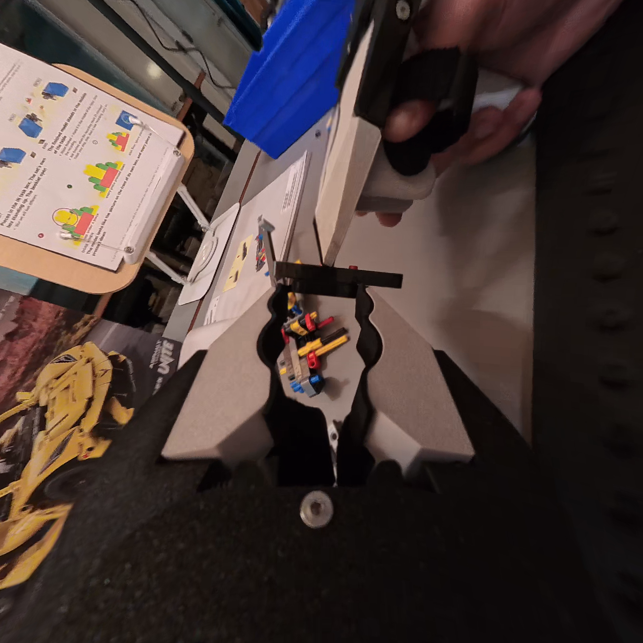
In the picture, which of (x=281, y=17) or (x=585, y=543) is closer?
(x=585, y=543)

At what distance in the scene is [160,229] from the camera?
228.5 centimetres

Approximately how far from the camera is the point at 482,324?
0.504ft

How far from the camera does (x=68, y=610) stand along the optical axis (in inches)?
1.56

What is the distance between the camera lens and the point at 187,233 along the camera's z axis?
2475mm

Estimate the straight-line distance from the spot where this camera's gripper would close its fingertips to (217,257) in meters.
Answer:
0.45

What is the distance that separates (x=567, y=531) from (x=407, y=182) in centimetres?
14.3

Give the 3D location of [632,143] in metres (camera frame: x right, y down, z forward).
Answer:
(0.136, -0.078, 0.119)

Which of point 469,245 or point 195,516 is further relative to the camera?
point 469,245

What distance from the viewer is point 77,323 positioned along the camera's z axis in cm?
39.1

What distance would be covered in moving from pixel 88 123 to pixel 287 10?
38.5 cm

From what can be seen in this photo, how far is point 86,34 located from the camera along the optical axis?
3.13 m

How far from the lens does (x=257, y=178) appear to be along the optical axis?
55.4 cm

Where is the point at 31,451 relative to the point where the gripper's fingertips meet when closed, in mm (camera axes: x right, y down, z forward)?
(-341, 167, 164)

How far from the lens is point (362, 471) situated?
167mm

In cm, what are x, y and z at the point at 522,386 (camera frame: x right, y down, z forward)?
(9.8, 3.2, 13.1)

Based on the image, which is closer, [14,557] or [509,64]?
[509,64]

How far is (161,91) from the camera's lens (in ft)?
11.83

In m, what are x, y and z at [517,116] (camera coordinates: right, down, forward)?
(0.107, -0.112, 0.148)

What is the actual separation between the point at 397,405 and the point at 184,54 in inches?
225.51

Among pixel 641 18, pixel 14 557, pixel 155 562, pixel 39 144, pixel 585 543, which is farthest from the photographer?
pixel 39 144

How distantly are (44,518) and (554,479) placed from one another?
1.573 feet

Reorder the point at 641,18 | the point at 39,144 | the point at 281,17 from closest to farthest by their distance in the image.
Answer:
the point at 641,18 < the point at 39,144 < the point at 281,17

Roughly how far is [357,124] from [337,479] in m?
0.20

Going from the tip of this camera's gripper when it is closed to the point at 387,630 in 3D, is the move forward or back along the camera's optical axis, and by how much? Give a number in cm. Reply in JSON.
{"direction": "back", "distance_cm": 11.5}

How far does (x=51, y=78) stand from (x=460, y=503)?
71.6 cm

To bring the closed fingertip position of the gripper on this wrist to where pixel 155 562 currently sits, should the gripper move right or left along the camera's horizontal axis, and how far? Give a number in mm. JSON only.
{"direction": "left", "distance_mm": 27}
